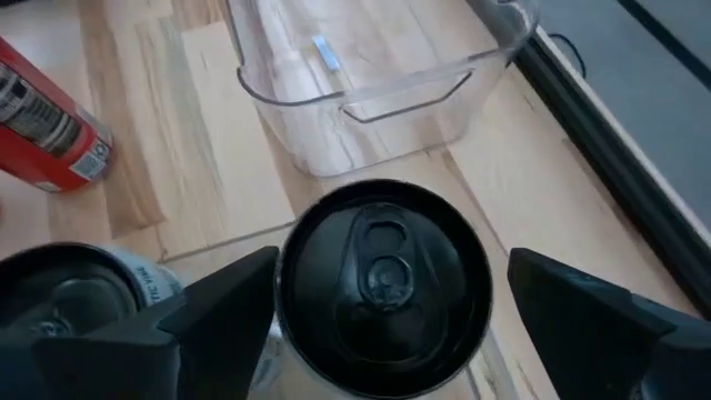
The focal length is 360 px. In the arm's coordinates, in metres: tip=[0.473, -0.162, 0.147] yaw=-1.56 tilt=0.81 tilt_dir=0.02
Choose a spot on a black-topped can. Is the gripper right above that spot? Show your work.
Black-topped can: pixel (382, 277)
Spot straight below the gripper: (395, 264)
Gap right in the picture ≈ -0.004 m
Gap up in the picture ≈ -0.005 m
Picture right, in the arm's axes = (cos(yaw), sin(yaw)) = (cos(-1.56), sin(-1.56)) = (0.011, -1.000)
Picture up, in the arm's axes = (-sin(yaw), cos(yaw)) = (1.000, 0.011)
Move = gap right × picture right + gap up × picture up = -0.004 × (0.011, -1.000) + (-0.005) × (1.000, 0.011) = (-0.005, 0.004) m
New position = tip + move = (0.473, -0.162) + (-0.005, 0.004) = (0.468, -0.158) m
Length of the move = √((-0.005)² + 0.004²) = 0.006 m
Lined up (within 0.02 m)? 0.006 < 0.02, so yes
